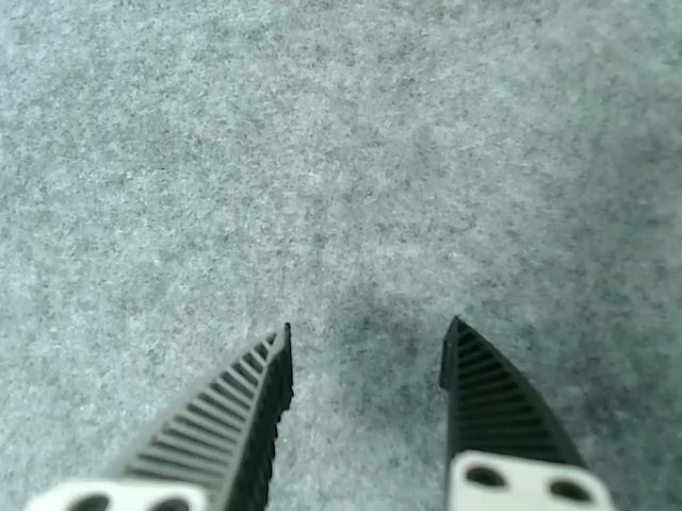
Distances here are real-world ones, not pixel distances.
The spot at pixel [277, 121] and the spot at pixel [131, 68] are seven centimetres apart.
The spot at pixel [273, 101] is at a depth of nineteen centimetres.
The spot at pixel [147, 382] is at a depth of eighteen centimetres.
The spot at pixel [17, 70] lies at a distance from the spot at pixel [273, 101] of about twelve centimetres.
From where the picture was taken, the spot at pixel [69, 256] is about nineteen centimetres away.
